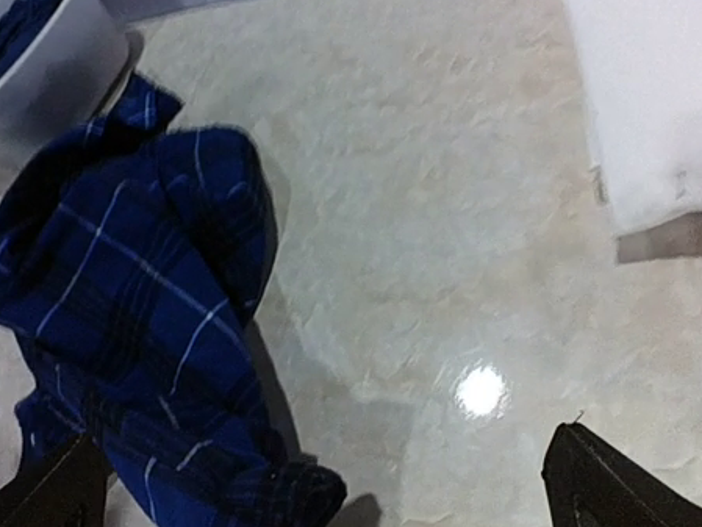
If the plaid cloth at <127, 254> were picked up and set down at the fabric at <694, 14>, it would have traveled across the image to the right.
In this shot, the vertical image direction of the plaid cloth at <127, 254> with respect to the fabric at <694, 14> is down.
